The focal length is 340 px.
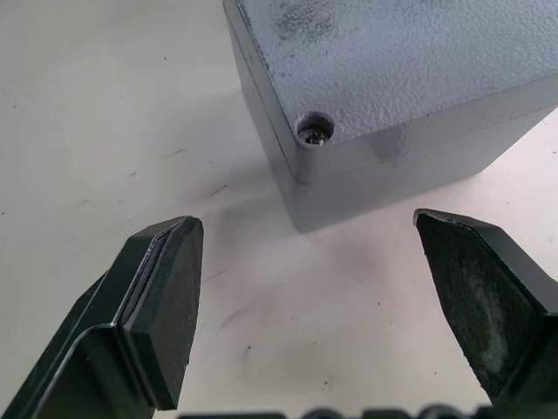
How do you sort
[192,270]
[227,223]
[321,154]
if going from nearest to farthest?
[321,154] → [192,270] → [227,223]

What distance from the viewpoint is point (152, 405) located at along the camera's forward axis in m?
0.067

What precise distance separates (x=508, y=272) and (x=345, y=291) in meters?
0.051

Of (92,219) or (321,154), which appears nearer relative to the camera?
(321,154)

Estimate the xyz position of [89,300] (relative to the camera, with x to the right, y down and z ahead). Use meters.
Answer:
(-0.034, 0.017, 0.061)

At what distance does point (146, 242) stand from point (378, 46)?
0.210 feet

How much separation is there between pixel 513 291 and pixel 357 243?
0.053 metres

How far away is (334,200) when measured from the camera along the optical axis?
0.309 feet

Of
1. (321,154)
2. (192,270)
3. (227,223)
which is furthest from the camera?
(227,223)

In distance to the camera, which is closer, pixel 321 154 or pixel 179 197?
pixel 321 154

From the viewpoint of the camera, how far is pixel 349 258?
11.2cm

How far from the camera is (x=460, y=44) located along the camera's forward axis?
70 millimetres

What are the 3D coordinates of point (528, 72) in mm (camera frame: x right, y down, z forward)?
(48, -26, 66)

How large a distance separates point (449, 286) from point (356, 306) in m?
0.030

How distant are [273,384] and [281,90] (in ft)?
0.271

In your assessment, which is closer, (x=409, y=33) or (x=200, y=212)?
(x=409, y=33)

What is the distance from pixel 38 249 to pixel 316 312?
3.87 inches

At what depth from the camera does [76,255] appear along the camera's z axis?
118 millimetres

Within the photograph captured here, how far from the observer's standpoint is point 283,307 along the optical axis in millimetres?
109

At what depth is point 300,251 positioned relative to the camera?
115 millimetres

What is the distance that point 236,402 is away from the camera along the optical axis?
100mm

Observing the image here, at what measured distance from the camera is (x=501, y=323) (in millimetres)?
66

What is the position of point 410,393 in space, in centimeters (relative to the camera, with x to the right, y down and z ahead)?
(3.6, 5.1, 9.3)
